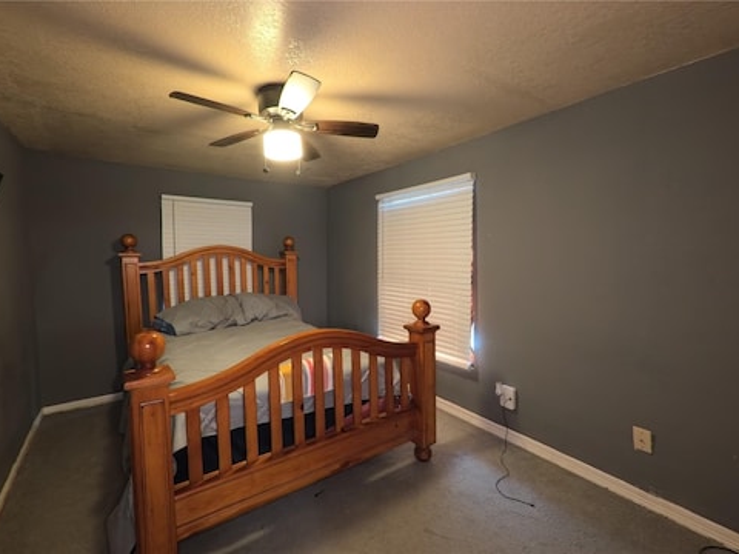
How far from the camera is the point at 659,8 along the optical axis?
4.24 ft

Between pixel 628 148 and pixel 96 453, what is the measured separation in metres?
3.52

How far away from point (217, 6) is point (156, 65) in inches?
21.4

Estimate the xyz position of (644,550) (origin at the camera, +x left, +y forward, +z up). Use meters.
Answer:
(-1.16, 1.61, -1.15)

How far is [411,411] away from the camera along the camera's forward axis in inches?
87.4

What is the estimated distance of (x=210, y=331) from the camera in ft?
9.14

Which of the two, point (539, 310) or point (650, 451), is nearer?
point (650, 451)

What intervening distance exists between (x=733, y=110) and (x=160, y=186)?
147 inches

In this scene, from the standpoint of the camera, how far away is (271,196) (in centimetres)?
386

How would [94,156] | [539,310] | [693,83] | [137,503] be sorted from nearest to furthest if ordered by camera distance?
[137,503] < [693,83] < [539,310] < [94,156]

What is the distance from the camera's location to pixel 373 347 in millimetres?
2020

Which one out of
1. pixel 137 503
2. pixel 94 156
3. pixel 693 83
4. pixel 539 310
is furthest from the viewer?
pixel 94 156

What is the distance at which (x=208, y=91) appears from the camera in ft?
5.95

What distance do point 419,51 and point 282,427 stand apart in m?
1.75

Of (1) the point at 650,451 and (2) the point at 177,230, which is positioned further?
(2) the point at 177,230

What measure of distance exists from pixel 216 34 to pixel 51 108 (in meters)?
1.30

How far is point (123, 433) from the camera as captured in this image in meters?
2.28

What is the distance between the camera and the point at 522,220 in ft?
7.88

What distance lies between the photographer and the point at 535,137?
7.58ft

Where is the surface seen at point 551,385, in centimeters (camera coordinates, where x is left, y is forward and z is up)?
(-109, 228, -65)

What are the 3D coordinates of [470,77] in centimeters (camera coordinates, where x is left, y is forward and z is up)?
(-46, 175, 92)

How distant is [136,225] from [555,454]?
355cm
